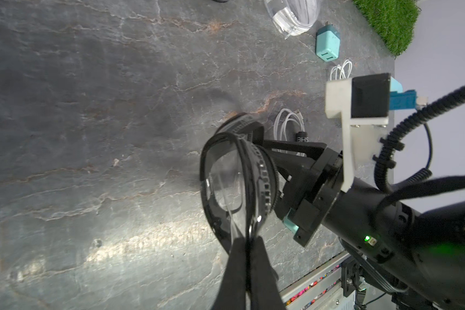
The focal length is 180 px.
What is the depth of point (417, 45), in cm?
62.4
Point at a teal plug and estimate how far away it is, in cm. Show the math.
Pixel: (329, 36)
Edges: (316, 42), (339, 43)
Apparent span = √((339 - 316)² + (43 - 42)²) = 23 px
Physical span ≈ 4.3 cm
Distance = focal length × physical span / apparent span = 180 × 4.3 / 23 = 33.7 cm
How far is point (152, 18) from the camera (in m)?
0.18
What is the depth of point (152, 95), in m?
0.18
